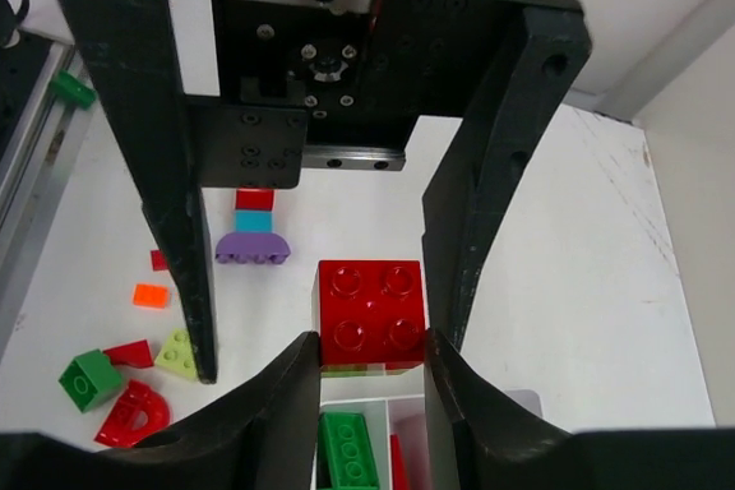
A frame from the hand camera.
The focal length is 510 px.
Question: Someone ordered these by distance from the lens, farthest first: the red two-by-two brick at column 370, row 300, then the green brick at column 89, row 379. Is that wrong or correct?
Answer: Wrong.

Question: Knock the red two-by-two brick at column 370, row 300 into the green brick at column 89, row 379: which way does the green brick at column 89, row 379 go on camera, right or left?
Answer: Left.

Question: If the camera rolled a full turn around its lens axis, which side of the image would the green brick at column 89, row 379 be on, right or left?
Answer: Left.

